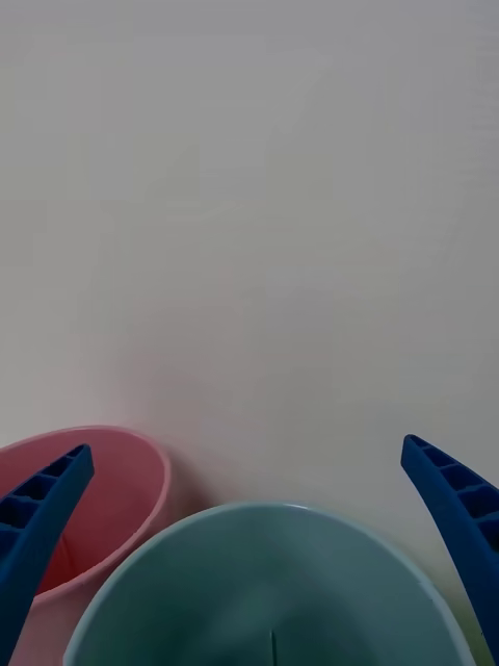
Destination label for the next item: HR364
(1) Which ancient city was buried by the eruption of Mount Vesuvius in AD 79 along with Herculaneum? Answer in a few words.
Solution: The Roman city of Pompeii
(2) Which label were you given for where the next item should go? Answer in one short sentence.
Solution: The next item should go to HR364.
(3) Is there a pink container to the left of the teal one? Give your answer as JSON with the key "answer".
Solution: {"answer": "yes"}
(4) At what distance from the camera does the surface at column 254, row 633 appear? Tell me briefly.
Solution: It's roughly 0.256 m from the lens.
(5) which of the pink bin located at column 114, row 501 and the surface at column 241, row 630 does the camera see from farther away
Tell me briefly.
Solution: It's the pink bin located at column 114, row 501.
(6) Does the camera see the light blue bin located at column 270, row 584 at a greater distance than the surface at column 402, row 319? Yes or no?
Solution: yes
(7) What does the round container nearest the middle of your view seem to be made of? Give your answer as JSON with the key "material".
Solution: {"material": "plastic"}
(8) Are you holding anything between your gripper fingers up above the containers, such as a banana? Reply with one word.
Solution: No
